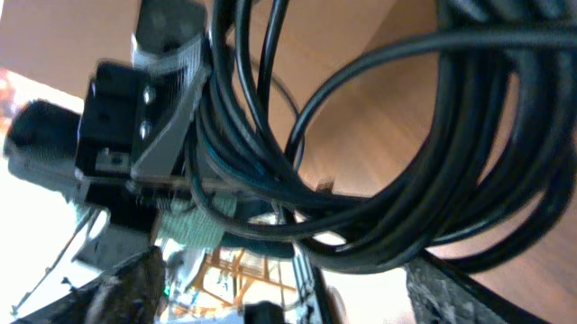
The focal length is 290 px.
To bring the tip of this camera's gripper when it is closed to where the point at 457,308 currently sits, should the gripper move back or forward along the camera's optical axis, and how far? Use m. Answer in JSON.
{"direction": "back", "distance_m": 0.030}

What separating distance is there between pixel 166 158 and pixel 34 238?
3.48m

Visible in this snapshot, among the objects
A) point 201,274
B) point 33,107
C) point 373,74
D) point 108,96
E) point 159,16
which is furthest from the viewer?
point 201,274

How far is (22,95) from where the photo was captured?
2184 mm

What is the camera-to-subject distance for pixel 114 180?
0.17 metres

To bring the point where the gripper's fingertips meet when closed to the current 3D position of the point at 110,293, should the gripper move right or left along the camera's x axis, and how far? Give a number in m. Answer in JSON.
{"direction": "left", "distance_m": 0.039}

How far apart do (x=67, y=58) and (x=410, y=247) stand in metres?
0.87

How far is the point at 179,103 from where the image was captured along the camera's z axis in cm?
12.9

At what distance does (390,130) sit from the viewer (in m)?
0.58

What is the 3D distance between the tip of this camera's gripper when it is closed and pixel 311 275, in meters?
0.54

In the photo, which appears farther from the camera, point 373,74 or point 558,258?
point 373,74

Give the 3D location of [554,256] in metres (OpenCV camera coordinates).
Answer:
(0.271, 0.097, 0.294)

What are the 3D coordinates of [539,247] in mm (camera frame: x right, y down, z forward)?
(267, 91, 306)

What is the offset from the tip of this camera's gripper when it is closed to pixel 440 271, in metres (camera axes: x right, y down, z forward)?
(0.040, -0.006, -0.020)

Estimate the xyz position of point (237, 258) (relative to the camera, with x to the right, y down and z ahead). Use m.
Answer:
(-0.350, 0.707, 2.104)

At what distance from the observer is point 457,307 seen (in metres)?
0.07

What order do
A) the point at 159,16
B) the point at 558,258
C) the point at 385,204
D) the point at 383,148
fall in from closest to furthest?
the point at 385,204, the point at 159,16, the point at 558,258, the point at 383,148

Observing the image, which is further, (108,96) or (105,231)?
(105,231)

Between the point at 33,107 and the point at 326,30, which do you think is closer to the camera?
the point at 33,107

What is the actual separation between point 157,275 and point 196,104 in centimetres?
7.3

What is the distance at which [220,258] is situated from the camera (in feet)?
6.52

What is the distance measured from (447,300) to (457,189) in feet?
0.09

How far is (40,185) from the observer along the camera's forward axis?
0.22 meters

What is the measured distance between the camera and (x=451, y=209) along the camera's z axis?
0.260 feet

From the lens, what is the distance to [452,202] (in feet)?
0.26

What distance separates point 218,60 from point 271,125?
782mm

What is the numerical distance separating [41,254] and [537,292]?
12.019 feet
